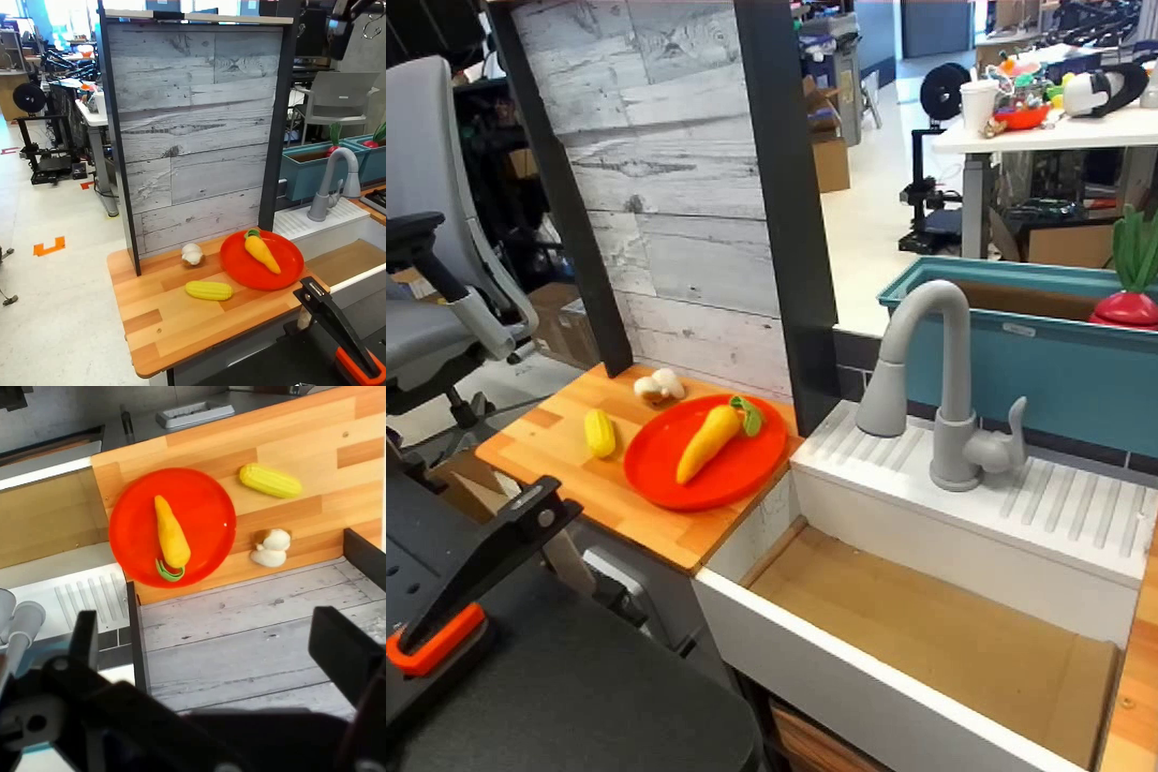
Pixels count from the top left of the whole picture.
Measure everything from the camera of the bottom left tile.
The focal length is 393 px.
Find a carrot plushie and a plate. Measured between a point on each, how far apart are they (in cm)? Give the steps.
Carrot plushie: at (171, 533), depth ≈ 54.0 cm
Plate: at (209, 519), depth ≈ 56.7 cm
Offset in the image plane ≈ 6.0 cm
Depth offset = 56.7 - 54.0 = 2.7 cm
Straight-line distance = sqrt(offset in the image plane^2 + depth offset^2) = sqrt(6.0^2 + 2.7^2) = 6.6 cm
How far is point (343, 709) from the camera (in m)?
0.388
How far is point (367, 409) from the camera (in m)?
0.522
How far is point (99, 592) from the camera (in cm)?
64.7
